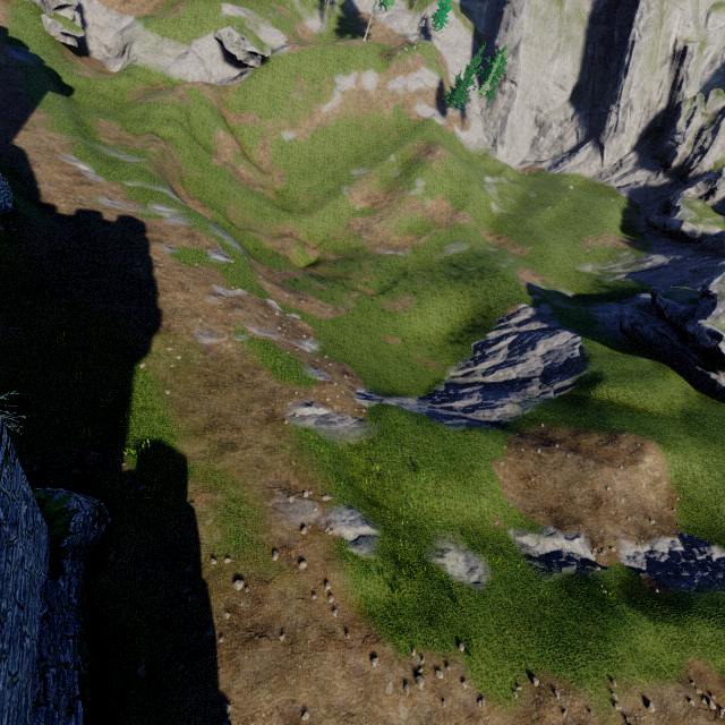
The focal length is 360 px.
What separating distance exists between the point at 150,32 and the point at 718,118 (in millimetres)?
83394

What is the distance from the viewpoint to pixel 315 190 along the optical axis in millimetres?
51000

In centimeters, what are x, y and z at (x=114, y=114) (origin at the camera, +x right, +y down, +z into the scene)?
(-2780, -2780, 4072)

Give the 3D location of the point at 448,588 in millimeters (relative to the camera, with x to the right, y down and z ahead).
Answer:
(3620, 9566, 15344)

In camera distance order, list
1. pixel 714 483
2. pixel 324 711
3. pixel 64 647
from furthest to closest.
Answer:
pixel 714 483
pixel 324 711
pixel 64 647

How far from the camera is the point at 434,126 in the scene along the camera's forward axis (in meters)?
60.0

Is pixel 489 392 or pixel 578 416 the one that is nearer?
pixel 578 416

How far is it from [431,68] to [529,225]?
3473 cm

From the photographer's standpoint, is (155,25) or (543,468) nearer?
(543,468)

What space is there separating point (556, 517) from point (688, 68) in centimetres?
7692

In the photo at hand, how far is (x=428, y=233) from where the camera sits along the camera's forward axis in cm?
5053

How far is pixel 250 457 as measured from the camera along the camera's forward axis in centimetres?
1677

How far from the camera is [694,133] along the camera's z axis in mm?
56469

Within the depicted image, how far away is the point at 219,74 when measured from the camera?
170 ft

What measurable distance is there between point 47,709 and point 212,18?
7205 centimetres

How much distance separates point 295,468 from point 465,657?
9.83 meters

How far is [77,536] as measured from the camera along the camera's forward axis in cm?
1048

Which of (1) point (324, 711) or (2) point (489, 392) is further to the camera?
(2) point (489, 392)

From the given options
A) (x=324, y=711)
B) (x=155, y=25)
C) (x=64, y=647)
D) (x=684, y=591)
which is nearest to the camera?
(x=64, y=647)

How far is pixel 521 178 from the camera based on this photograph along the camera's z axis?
65.1 metres

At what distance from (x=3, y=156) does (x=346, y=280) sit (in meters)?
28.8

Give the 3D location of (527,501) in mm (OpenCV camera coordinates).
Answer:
(9264, 7800, 20375)

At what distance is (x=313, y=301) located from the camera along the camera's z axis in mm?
33719
